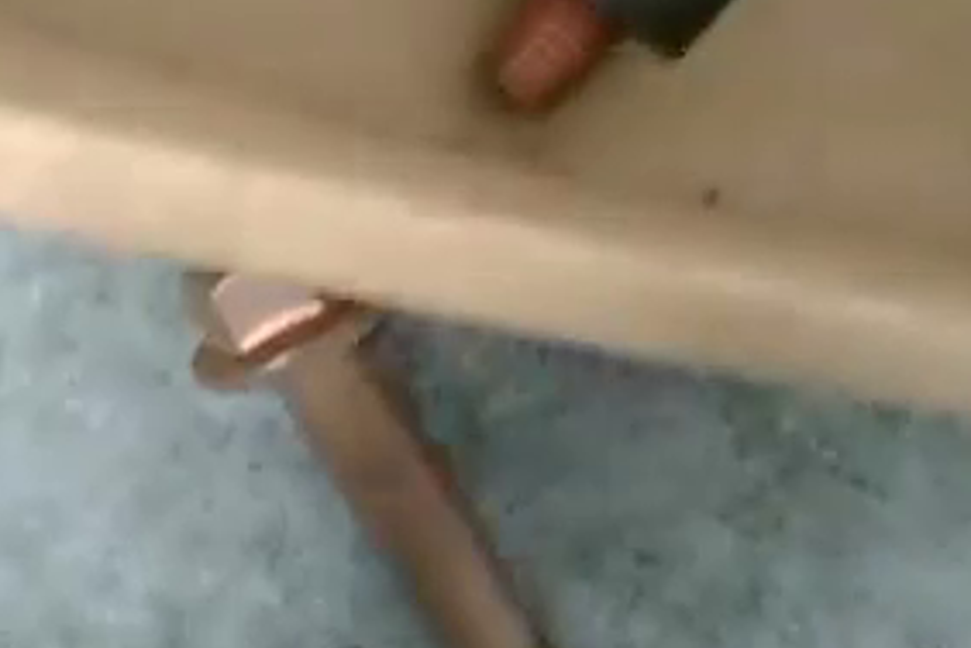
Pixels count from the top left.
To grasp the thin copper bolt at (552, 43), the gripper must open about 1.1 cm.
